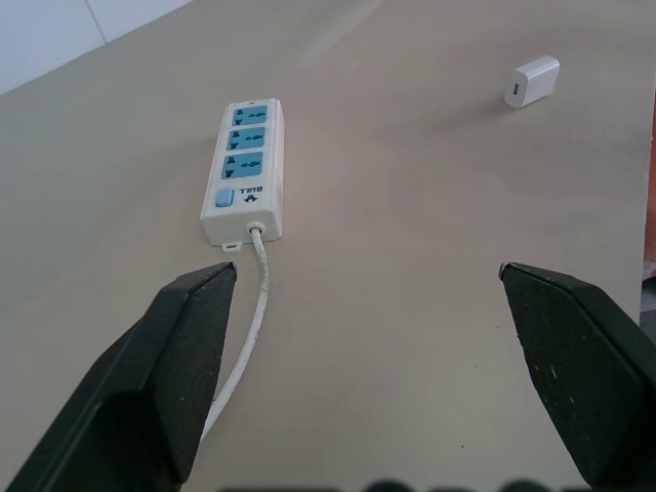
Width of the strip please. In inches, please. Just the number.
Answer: 2.3
